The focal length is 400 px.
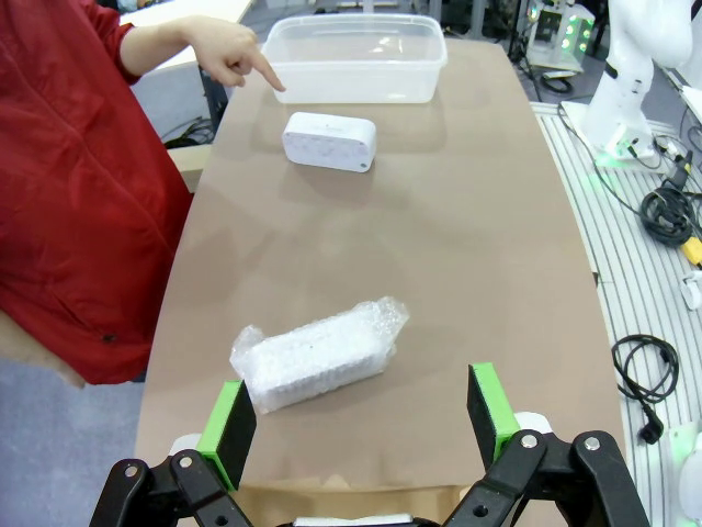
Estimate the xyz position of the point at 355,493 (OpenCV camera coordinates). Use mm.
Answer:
(1, 237, 380)

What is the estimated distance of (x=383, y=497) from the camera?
376 millimetres

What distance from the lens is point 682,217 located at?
66.8 centimetres

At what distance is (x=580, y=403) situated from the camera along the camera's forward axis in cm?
41.2

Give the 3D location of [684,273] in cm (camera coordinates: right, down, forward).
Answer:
(70.4, 0.7, 64.1)

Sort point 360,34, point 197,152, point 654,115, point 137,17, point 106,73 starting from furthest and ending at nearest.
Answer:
point 654,115, point 197,152, point 137,17, point 360,34, point 106,73

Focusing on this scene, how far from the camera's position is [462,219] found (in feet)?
1.82

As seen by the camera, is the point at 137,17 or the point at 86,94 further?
the point at 137,17

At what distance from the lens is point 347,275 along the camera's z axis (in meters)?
0.52

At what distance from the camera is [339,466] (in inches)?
15.57

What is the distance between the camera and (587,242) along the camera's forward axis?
0.69 meters

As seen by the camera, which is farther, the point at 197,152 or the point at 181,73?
the point at 181,73

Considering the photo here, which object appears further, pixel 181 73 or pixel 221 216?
pixel 181 73

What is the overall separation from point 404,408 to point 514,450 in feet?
1.16

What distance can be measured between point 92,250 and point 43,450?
147.0 centimetres

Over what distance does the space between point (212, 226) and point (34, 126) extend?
301 millimetres

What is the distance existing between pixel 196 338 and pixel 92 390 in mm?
1306

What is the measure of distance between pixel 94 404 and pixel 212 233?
1286mm

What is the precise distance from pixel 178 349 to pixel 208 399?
0.263ft

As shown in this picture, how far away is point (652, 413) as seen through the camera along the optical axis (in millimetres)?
483

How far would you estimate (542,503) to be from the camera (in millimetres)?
357

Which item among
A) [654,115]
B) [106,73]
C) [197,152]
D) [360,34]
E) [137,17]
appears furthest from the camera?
[654,115]

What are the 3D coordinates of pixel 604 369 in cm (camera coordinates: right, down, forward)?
(32.0, 12.6, 43.0)
